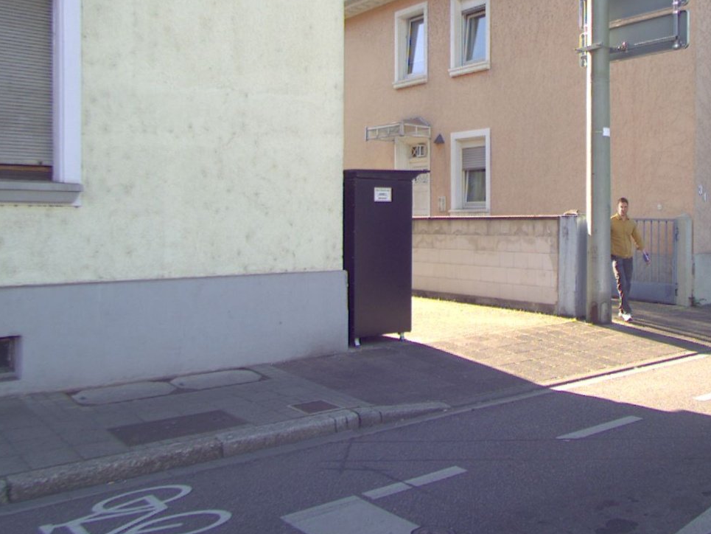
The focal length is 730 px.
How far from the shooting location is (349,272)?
832 centimetres

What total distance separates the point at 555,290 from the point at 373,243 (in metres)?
3.78

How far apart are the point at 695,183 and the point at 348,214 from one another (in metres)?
7.45

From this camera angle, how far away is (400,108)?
1911 cm

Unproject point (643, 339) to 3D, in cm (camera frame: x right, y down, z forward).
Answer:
(371, 90, 919)

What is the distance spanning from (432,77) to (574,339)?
10.6 metres

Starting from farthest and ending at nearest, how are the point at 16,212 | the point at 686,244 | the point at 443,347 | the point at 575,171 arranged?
the point at 575,171 → the point at 686,244 → the point at 443,347 → the point at 16,212

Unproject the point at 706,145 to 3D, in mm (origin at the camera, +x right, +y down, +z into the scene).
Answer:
(6299, -2084, 12589)

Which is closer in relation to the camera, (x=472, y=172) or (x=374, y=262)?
(x=374, y=262)

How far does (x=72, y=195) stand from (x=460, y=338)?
4.63 metres

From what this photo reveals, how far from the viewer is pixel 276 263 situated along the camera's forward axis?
7.67 metres

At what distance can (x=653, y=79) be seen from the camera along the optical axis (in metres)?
13.1

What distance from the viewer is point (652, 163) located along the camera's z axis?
1319 cm

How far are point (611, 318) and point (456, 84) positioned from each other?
341 inches

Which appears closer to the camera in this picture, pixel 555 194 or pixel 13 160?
pixel 13 160

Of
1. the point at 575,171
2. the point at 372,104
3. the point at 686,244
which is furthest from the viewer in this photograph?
the point at 372,104

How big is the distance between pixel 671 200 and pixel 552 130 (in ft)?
10.2

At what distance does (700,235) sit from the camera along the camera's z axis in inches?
496

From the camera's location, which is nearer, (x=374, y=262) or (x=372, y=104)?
(x=374, y=262)

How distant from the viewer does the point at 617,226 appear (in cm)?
1079

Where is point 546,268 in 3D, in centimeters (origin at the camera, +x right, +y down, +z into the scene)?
(295, 2, 1103)

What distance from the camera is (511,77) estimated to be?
52.1ft

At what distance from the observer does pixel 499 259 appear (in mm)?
11830
